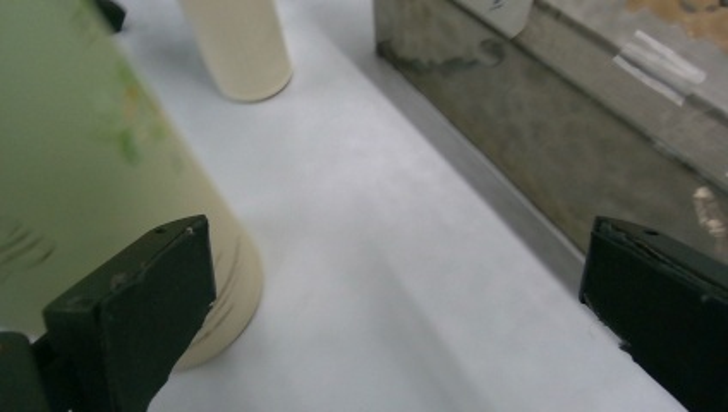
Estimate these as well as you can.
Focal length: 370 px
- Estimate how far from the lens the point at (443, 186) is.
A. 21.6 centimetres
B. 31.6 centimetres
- A.
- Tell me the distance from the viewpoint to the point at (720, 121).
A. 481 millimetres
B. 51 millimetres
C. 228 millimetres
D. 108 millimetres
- C.
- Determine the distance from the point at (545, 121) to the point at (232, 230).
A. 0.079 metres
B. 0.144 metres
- B.
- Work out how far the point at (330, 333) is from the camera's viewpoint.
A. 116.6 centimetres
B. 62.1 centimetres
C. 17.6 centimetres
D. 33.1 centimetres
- C.
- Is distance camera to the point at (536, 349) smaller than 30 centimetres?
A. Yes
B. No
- A.
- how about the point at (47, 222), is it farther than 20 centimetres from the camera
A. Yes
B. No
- B.
